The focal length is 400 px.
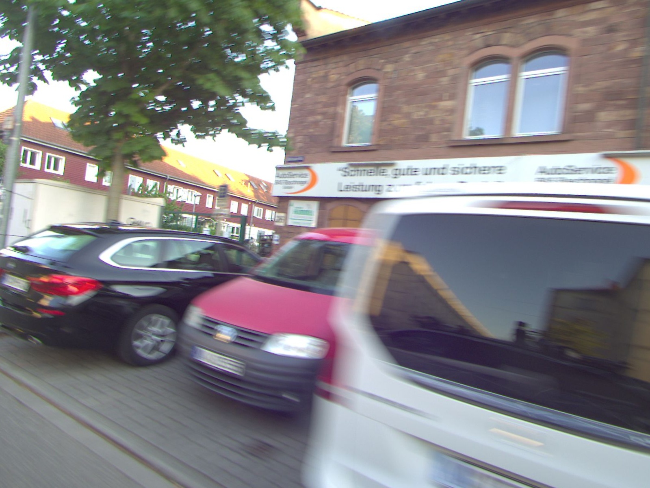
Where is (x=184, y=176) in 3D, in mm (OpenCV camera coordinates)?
(-12819, -5874, 37298)

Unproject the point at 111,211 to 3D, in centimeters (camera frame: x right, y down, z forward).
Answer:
(-373, -55, 719)

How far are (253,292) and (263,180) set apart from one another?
1947 inches

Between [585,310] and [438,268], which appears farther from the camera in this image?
[438,268]

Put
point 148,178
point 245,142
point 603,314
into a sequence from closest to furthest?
1. point 603,314
2. point 245,142
3. point 148,178

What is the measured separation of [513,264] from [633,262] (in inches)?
14.8

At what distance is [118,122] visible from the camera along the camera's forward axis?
22.3 feet

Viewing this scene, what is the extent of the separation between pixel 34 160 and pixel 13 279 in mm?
32637

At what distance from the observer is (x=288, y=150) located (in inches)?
275

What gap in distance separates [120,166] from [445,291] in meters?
7.14

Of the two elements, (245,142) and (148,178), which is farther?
(148,178)

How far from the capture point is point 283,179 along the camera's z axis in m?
13.5

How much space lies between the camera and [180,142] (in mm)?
8552

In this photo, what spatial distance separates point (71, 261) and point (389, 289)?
3522 millimetres

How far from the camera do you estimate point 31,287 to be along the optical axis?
13.3ft

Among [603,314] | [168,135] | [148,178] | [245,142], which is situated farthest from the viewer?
[148,178]

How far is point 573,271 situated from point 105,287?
3986 mm

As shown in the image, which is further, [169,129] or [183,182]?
[183,182]

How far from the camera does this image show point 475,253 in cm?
161

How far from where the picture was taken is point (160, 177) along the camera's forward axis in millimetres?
35145

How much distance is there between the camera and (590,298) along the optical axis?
136 cm

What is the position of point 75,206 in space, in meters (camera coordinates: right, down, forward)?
(-4.94, -0.71, 8.18)

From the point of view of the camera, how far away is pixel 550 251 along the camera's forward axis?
1.54 meters
